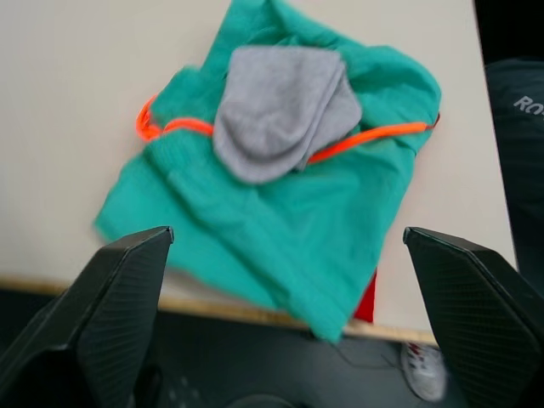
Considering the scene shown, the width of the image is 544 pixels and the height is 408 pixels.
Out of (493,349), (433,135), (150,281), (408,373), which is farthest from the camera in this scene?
(408,373)

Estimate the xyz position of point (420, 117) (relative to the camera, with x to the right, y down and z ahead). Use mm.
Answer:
(109, -62, 242)

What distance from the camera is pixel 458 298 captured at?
76 mm

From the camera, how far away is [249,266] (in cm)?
20.5

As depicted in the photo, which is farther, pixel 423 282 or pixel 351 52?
pixel 351 52

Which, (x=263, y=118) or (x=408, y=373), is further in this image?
(x=408, y=373)

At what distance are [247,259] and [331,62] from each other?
0.149 m

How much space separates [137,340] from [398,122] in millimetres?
223

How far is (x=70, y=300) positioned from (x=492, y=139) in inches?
12.75

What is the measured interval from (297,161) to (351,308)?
9.7cm

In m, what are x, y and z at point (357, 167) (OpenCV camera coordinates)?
(0.060, -0.025, 0.234)

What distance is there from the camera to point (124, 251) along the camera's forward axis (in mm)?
75

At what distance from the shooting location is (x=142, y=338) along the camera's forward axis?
0.080m

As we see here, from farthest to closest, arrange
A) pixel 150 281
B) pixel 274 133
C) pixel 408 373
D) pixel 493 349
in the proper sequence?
pixel 408 373
pixel 274 133
pixel 150 281
pixel 493 349

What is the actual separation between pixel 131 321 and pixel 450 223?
24.2 cm

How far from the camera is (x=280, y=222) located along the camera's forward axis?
0.216 m

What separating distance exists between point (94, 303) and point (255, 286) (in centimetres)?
14.9

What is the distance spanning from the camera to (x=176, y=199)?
22.2 cm

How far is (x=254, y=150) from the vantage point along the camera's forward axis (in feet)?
0.711

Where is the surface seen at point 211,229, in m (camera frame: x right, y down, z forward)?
(-0.039, 0.018, 0.213)

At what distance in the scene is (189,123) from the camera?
0.227 m

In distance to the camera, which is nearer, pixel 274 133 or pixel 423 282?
pixel 423 282

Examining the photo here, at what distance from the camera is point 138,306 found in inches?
3.03
